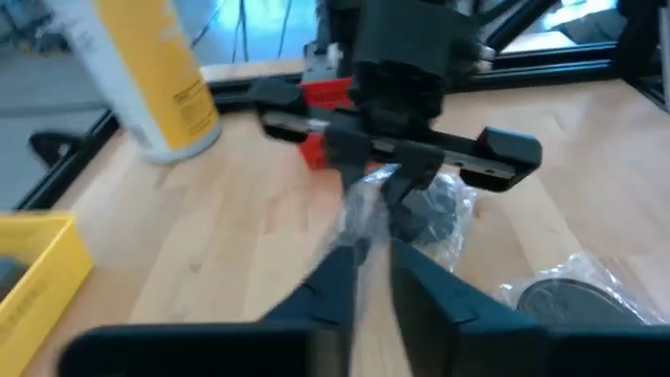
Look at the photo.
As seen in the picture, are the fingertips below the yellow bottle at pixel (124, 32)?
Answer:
Yes.
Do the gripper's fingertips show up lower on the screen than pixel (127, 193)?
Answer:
Yes.
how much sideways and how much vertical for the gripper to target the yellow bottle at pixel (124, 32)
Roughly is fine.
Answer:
Move the gripper 22 cm to the left and 9 cm up.
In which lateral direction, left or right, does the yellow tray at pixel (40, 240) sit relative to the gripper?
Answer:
Left, no doubt.
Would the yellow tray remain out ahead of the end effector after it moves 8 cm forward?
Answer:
Yes
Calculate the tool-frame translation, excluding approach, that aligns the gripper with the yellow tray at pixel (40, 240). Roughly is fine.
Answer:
The sideways and vertical offset from the gripper's axis to the yellow tray at pixel (40, 240) is 28 cm to the left and 9 cm down.
